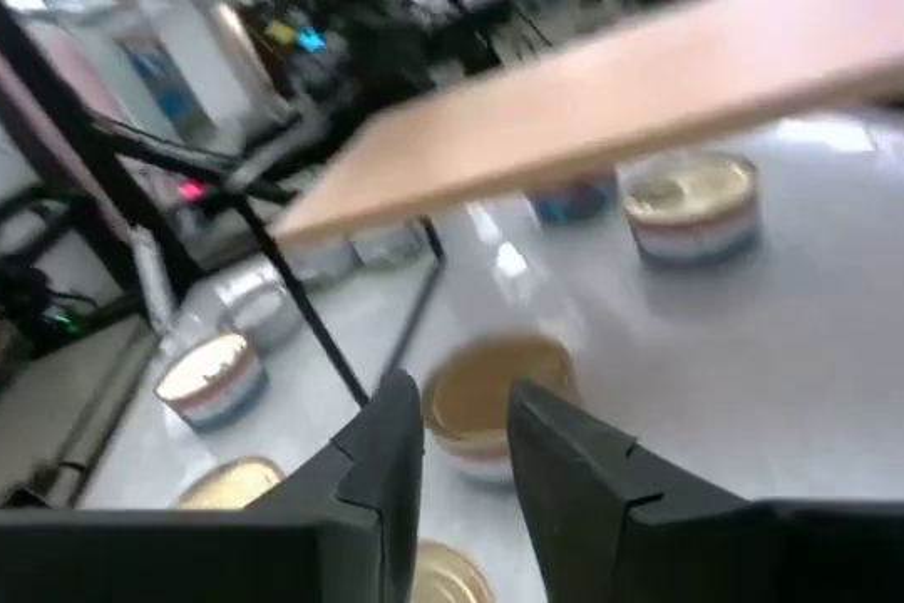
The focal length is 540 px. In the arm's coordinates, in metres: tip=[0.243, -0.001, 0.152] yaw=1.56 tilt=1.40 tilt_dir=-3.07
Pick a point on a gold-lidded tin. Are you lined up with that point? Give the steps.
Gold-lidded tin: pixel (692, 206)
Going straight down, the gripper lands: below the image
Offset right in the image: about 0.128 m
Offset up in the image: about 0.239 m
Image right, in the arm's axes = (cos(yaw), sin(yaw)) = (cos(1.56), sin(1.56)) = (0.011, 1.000)
Image up, in the arm's axes = (-sin(yaw), cos(yaw)) = (-1.000, 0.011)
Move = offset right * image right + offset up * image up = 0.128 * (0.011, 1.000) + 0.239 * (-1.000, 0.011) = (-0.238, 0.131) m
New position = tip + move = (0.243, -0.001) + (-0.238, 0.131) = (0.005, 0.130) m
Distance to move = sqrt((-0.238)^2 + 0.131^2) = 0.272 m
Lined up (within 0.02 m)? 0.272 >= 0.02, so no
